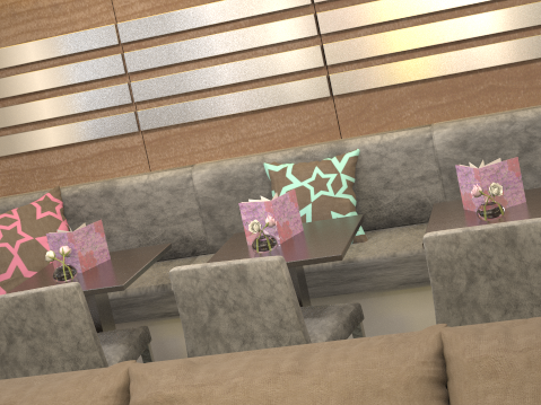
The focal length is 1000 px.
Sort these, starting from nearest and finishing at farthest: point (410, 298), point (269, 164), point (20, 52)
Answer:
1. point (410, 298)
2. point (269, 164)
3. point (20, 52)

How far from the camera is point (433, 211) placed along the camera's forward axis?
3522 mm

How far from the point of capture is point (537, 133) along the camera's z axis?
3973mm

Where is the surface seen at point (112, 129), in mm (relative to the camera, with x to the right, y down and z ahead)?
(-725, -337, 4559)

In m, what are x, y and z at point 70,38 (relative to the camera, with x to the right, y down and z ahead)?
(-0.91, -0.75, 4.50)

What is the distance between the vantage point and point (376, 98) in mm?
4265

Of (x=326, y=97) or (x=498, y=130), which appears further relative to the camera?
(x=326, y=97)

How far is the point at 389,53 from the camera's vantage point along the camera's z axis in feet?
13.7

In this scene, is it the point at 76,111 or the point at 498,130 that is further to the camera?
the point at 76,111

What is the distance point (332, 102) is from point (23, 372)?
1792 millimetres

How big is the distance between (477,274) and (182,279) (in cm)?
88

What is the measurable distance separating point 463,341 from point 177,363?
707mm

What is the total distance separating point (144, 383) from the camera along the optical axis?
2.50 meters

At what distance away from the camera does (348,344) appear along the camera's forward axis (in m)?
2.52

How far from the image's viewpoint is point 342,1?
4.19 meters

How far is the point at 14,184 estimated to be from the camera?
15.6 ft

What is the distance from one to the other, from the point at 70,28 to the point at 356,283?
1.77m

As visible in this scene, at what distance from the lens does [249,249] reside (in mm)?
3542

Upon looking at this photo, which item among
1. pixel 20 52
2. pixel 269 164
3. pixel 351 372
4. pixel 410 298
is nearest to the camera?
pixel 351 372

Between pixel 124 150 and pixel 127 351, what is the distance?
1.38 m

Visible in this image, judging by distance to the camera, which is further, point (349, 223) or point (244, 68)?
point (244, 68)

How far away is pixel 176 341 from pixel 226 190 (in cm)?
67

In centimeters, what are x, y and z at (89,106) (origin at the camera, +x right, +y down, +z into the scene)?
(-83, -44, 456)
